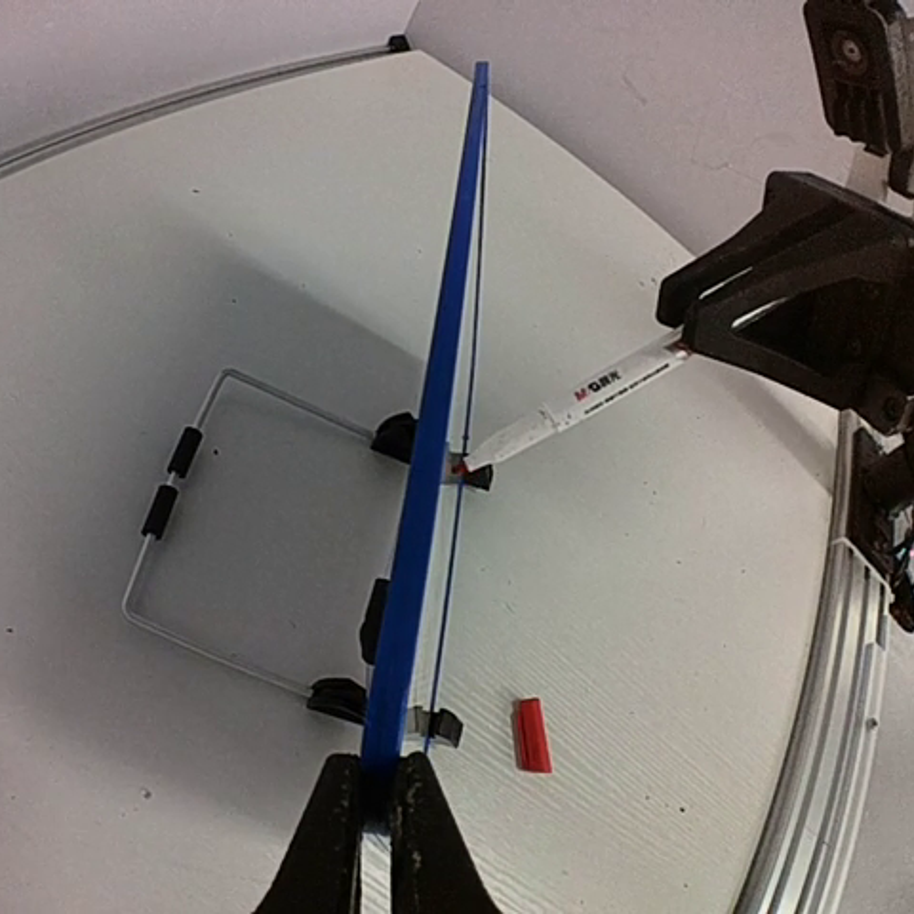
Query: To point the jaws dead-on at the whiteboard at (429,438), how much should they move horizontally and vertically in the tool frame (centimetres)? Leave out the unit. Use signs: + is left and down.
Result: -0.8, -3.7
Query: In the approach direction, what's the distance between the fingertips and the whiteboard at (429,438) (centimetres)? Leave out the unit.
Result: 4.5
